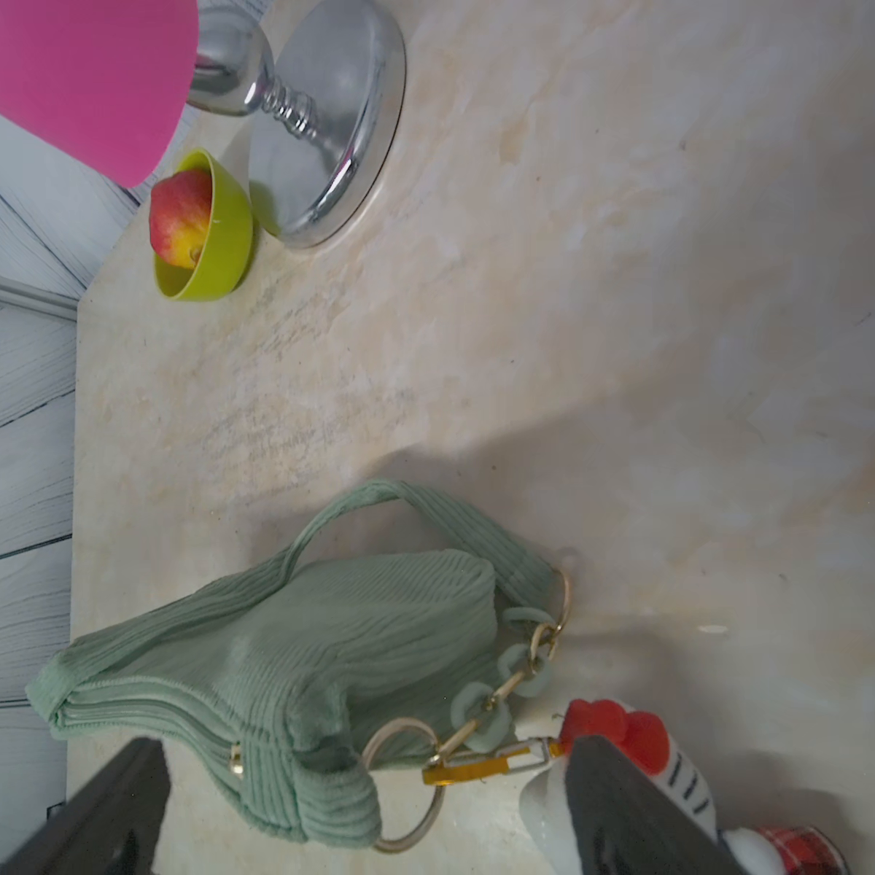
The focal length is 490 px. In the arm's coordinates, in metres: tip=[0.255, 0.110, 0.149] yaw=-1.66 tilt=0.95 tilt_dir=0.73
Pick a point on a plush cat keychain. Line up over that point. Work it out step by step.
Plush cat keychain: pixel (642, 739)
Where the gripper would land: (624, 635)
Gap right in the image ≈ 0.016 m
Gap up in the image ≈ -0.023 m
Image right, in the arm's axes = (cos(yaw), sin(yaw)) = (cos(-1.66), sin(-1.66)) = (-0.089, -0.996)
Image up, in the arm's axes = (-sin(yaw), cos(yaw)) = (0.996, -0.089)
Move = gap right × image right + gap up × image up = 0.016 × (-0.089, -0.996) + (-0.023) × (0.996, -0.089) = (-0.024, -0.014) m
New position = tip + move = (0.255, 0.110) + (-0.024, -0.014) = (0.231, 0.096) m
Length of the move = √((-0.024)² + (-0.014)²) = 0.028 m
Lined up before moving (within 0.02 m)? 0.028 ≥ 0.02, so no
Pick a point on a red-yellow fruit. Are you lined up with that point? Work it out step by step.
Red-yellow fruit: pixel (180, 198)
Where the gripper would land: (624, 635)
Gap right in the image ≈ -0.279 m
Gap up in the image ≈ 0.268 m
Image right, in the arm's axes = (cos(yaw), sin(yaw)) = (cos(-1.66), sin(-1.66)) = (-0.089, -0.996)
Image up, in the arm's axes = (-sin(yaw), cos(yaw)) = (0.996, -0.089)
Move = gap right × image right + gap up × image up = -0.279 × (-0.089, -0.996) + 0.268 × (0.996, -0.089) = (0.292, 0.254) m
New position = tip + move = (0.255, 0.110) + (0.292, 0.254) = (0.547, 0.364) m
Length of the move = √(0.292² + 0.254²) = 0.387 m
Lined up (within 0.02 m)? 0.387 ≥ 0.02, so no
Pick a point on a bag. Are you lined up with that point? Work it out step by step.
Bag: pixel (267, 669)
Where the gripper would land: (624, 635)
Gap right in the image ≈ -0.067 m
Gap up in the image ≈ -0.004 m
Image right, in the arm's axes = (cos(yaw), sin(yaw)) = (cos(-1.66), sin(-1.66)) = (-0.089, -0.996)
Image up, in the arm's axes = (-sin(yaw), cos(yaw)) = (0.996, -0.089)
Move = gap right × image right + gap up × image up = -0.067 × (-0.089, -0.996) + (-0.004) × (0.996, -0.089) = (0.002, 0.067) m
New position = tip + move = (0.255, 0.110) + (0.002, 0.067) = (0.257, 0.177) m
Length of the move = √(0.002² + 0.067²) = 0.067 m
Lined up (within 0.02 m)? 0.067 ≥ 0.02, so no
